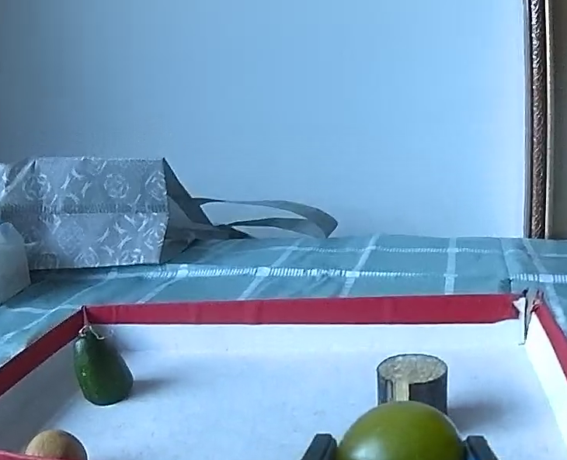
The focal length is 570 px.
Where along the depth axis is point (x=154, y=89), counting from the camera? 91.3 centimeters
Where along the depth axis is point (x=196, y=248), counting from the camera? 70.2 centimeters
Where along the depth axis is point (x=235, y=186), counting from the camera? 89.7 centimeters
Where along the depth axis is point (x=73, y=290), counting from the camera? 58.9 centimeters
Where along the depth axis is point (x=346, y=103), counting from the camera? 82.1 centimeters
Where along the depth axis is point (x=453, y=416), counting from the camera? 28.0 centimeters
